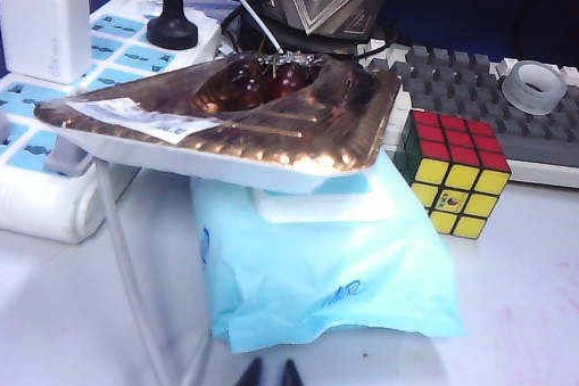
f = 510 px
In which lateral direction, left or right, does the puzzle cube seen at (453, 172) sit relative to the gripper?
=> right
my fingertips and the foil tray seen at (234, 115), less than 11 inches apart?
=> yes
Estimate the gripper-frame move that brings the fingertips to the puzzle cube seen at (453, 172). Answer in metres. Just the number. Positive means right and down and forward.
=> +0.085, +0.080, +0.203
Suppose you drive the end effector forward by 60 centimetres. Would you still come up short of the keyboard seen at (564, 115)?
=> no
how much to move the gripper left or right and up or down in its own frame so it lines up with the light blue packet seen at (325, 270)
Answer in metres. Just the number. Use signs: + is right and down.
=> +0.009, +0.076
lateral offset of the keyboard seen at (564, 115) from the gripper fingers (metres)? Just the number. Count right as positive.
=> +0.204
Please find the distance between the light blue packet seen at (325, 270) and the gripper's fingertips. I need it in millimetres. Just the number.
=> 135
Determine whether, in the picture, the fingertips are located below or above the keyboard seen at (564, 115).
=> below
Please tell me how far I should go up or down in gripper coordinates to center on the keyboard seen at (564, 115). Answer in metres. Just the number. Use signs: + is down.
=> +0.098
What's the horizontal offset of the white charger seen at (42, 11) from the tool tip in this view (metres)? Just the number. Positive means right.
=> -0.159
